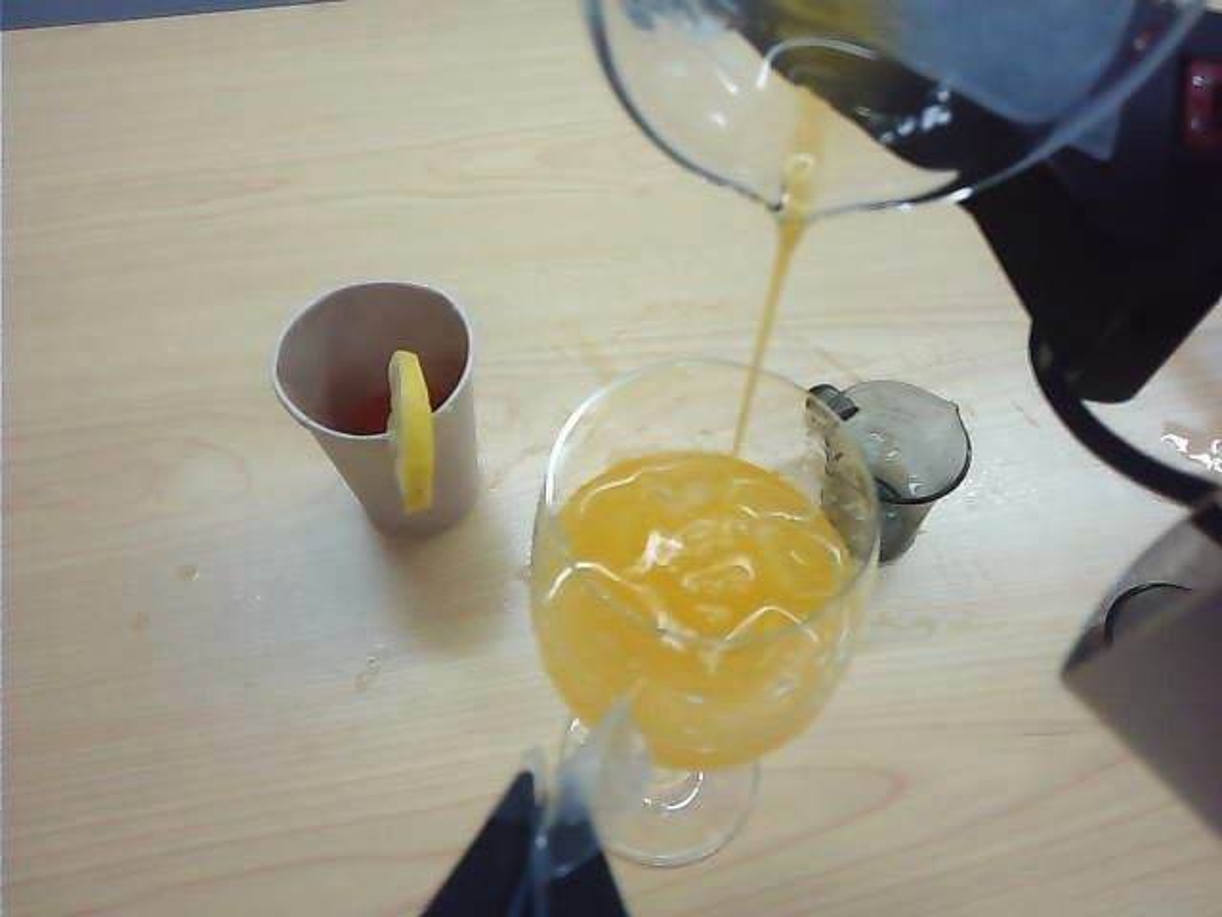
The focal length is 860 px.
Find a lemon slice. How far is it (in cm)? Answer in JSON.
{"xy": [409, 425], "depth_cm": 26.9}
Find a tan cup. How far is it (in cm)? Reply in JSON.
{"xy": [337, 344], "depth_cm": 34.6}
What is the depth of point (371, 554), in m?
0.375
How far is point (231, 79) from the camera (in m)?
0.553
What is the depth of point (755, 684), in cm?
18.4
